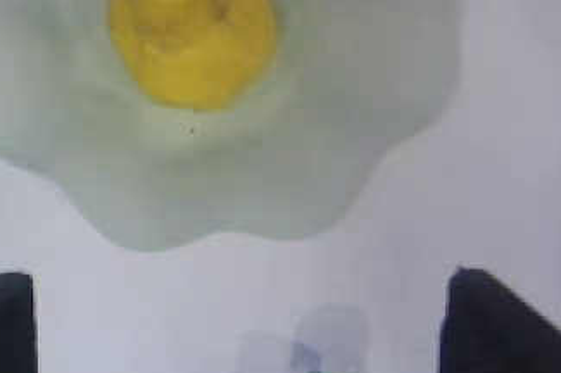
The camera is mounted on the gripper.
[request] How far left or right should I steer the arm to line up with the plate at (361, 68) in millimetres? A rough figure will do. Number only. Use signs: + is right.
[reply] +58
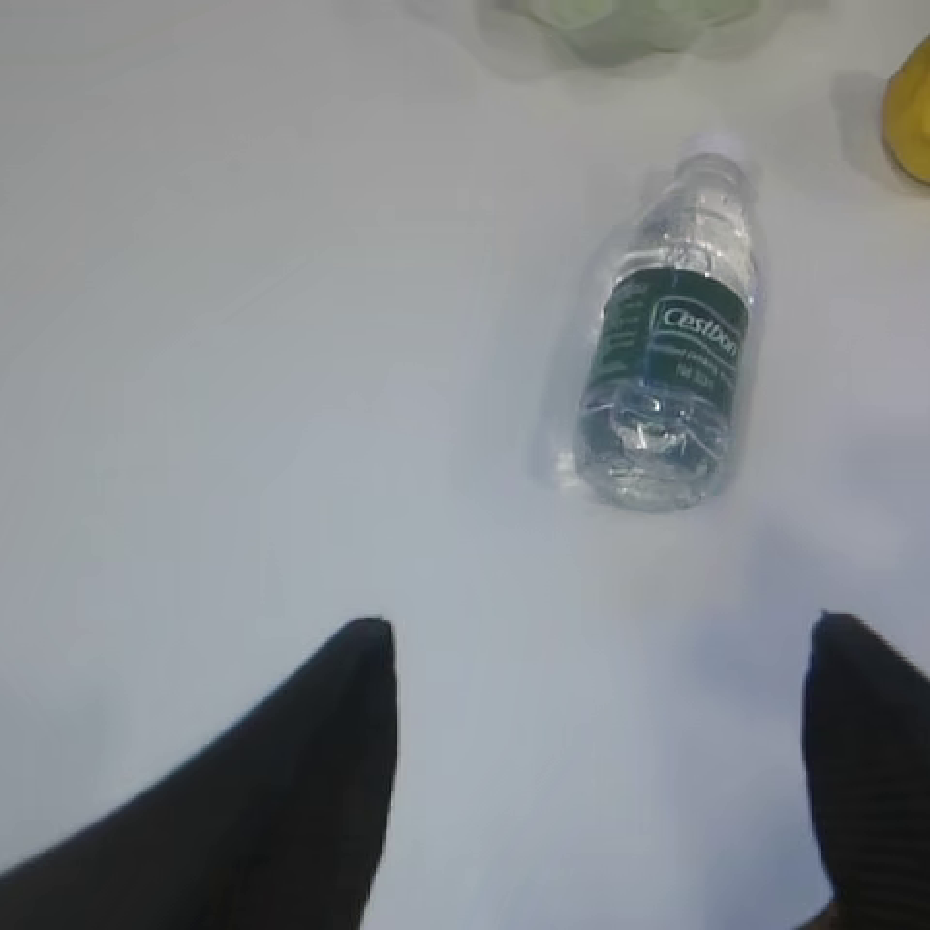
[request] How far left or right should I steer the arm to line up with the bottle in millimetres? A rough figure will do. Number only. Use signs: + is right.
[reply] +30
